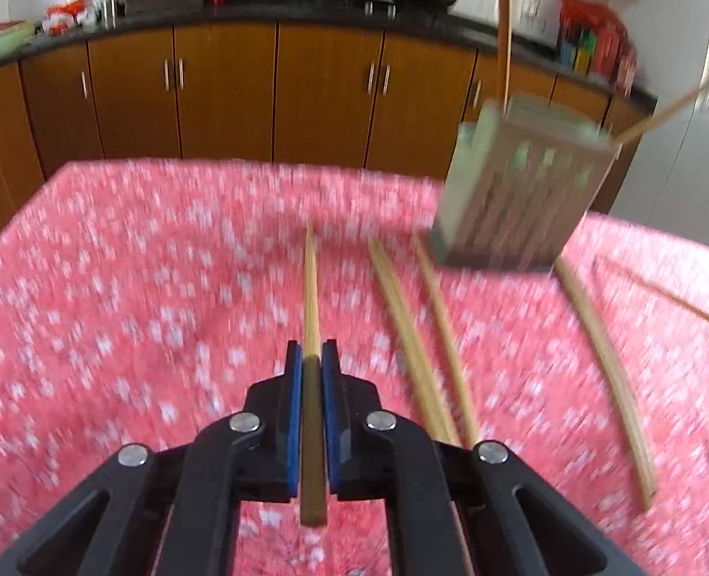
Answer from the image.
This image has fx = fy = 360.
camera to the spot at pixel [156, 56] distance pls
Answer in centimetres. 97.5 cm.
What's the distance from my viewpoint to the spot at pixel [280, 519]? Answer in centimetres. 15.1 cm.
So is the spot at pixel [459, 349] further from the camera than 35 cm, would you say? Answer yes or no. No.
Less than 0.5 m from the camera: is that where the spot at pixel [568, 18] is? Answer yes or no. No.
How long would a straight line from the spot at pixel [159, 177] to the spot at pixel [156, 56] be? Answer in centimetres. 108.6 cm.
